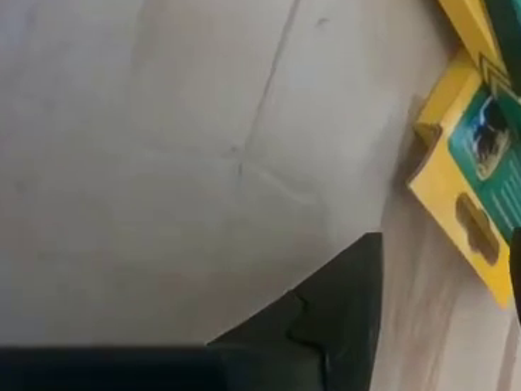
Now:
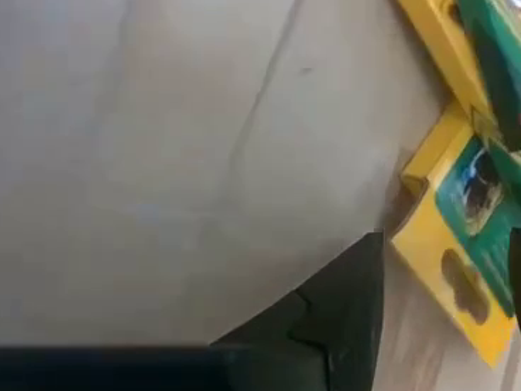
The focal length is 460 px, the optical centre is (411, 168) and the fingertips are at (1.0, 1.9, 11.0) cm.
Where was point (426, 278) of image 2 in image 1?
[441, 220]
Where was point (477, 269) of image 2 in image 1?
[488, 213]
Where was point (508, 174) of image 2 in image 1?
[516, 120]
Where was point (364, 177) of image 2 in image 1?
[379, 126]
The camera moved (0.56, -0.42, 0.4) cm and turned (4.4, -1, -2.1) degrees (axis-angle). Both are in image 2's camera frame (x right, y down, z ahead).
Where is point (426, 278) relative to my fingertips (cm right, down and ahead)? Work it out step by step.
Same point in image 1: (441, 220)
Lens distortion: small
Without the rotation = (441, 220) rotated by (-4.4, 1, 2.1) degrees = (447, 257)
Disparity in x = 447 − 426 = 21 px
Pixels from centre = 447 − 411 = 36 px
Depth = (focal length × move right − pixels from centre × move ahead) / disparity = (460 × 0.56 − 36 × 0.4) / 21 = (257.6 − 14.4) / 21 = 243.2 / 21 = 11.6 cm
Right of the camera = (x − centre x) × depth / focal length = (426 − 411) × 11.6 / 460 = 0.4 cm
Down from the camera = (y − centre y) × depth / focal length = (278 − 168) × 11.6 / 460 = 2.8 cm
Offset = (right, down, depth) − fingertips = (0.4, 2.8, 11.6) − (1.0, 1.9, 11.0) = (-0.6, 0.9, 0.6) cm
Between the fingers? maybe
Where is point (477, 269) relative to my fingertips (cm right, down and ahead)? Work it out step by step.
Same point in image 1: (488, 213)
Lens distortion: small
Without the rotation = (488, 213) rotated by (-4.4, 1, 2.1) degrees = (495, 252)
Disparity in x = 495 − 477 = 18 px
Pixels from centre = 495 − 411 = 84 px
Depth = (focal length × move right − pixels from centre × move ahead) / disparity = (460 × 0.56 − 84 × 0.4) / 18 = (257.6 − 33.6) / 18 = 224 / 18 = 12.4 cm
Right of the camera = (x − centre x) × depth / focal length = (477 − 411) × 12.4 / 460 = 1.8 cm
Down from the camera = (y − centre y) × depth / focal length = (269 − 168) × 12.4 / 460 = 2.7 cm
Offset = (right, down, depth) − fingertips = (1.8, 2.7, 12.4) − (1.0, 1.9, 11.0) = (0.8, 0.8, 1.4) cm
Between the fingers? maybe
